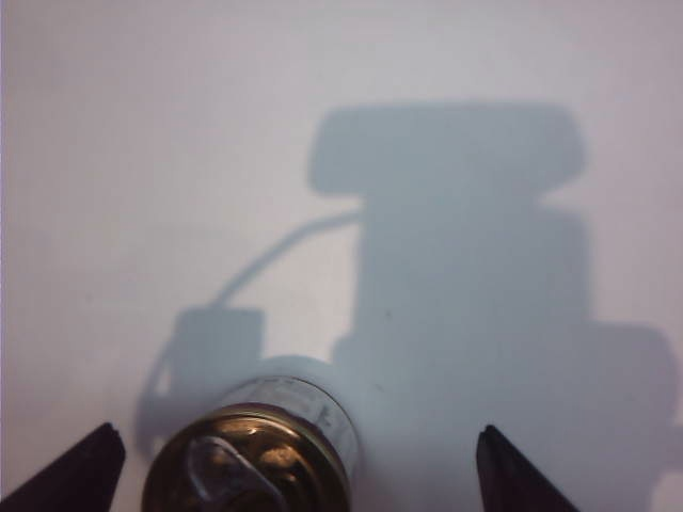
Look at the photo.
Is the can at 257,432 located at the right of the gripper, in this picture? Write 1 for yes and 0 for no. 0
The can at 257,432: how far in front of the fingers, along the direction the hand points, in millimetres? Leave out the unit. 20
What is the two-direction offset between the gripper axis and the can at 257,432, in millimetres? left 15, then down 23
